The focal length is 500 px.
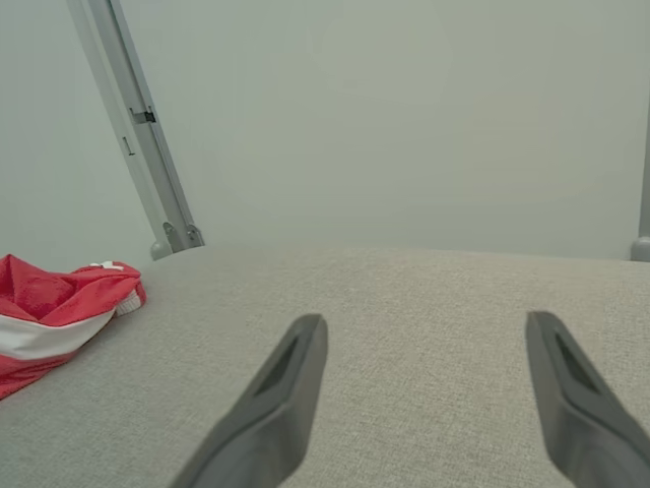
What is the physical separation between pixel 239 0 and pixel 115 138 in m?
0.36

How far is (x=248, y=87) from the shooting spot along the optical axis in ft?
3.37

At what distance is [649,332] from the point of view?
307 mm

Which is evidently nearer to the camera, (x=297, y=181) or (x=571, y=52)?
(x=571, y=52)

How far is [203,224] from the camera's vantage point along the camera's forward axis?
125.6cm

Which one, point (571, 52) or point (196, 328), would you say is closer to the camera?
point (196, 328)

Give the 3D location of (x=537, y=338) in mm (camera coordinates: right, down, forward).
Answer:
(42, 19, 94)

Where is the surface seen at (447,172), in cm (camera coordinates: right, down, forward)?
(21.3, -12.5, 86.9)

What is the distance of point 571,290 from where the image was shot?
0.38 m

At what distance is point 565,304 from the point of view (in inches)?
14.25

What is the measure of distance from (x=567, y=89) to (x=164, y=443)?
699 mm

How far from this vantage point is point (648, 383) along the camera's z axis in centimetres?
26.3

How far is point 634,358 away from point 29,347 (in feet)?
1.48

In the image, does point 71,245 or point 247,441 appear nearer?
point 247,441

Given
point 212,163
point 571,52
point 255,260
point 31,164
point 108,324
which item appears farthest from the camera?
point 212,163

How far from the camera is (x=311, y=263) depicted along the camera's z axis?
0.54 meters

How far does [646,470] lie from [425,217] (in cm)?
88.1

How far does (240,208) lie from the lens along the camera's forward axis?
3.839ft

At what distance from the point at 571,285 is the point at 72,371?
42.0cm

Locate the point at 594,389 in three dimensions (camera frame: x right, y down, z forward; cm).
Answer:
(4.6, 2.5, 7.9)

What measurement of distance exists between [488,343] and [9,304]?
0.38m

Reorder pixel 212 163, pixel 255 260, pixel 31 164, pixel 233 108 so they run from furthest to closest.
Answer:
pixel 212 163 > pixel 233 108 > pixel 31 164 > pixel 255 260

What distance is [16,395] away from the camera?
430 millimetres
